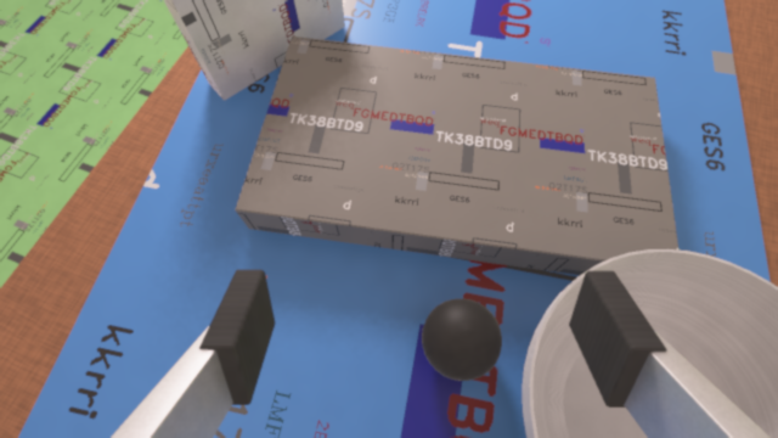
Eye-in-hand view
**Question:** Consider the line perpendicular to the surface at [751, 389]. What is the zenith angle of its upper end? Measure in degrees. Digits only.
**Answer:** 44

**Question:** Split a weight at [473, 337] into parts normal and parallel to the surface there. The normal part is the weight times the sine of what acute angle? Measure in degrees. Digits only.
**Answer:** 80

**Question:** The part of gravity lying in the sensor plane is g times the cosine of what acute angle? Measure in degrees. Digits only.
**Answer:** 66

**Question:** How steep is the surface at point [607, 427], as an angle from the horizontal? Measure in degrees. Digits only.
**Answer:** 0

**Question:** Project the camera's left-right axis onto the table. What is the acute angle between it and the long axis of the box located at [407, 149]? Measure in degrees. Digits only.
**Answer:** 8

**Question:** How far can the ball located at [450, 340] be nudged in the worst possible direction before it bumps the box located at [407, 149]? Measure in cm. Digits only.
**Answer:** 3.2

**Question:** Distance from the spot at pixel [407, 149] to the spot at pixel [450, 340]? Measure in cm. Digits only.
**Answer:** 12.1

